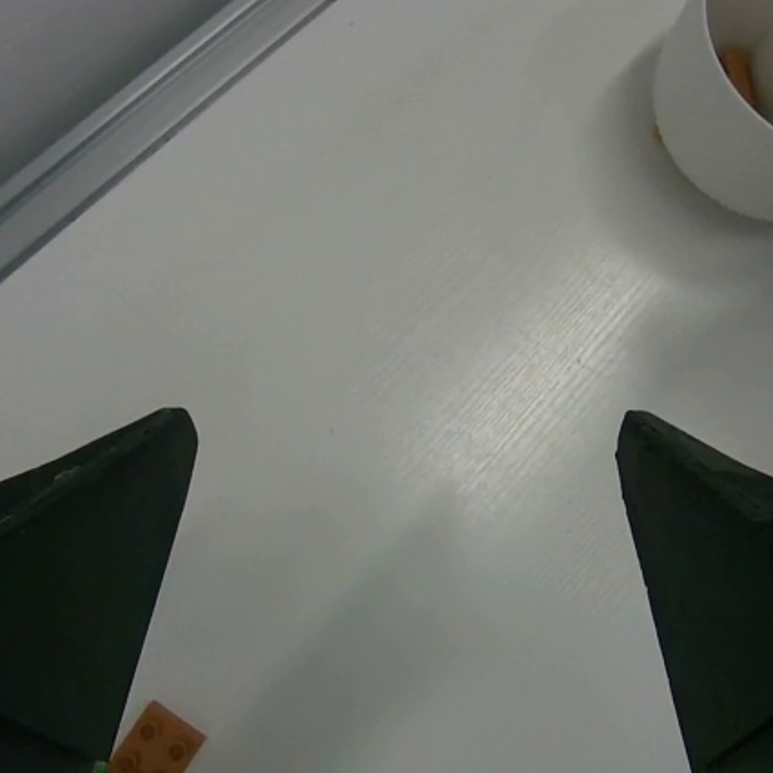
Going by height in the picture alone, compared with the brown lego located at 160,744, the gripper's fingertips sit higher.
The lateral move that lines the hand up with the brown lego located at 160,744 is 4.7 in to the left.
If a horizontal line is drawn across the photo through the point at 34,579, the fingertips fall above it.
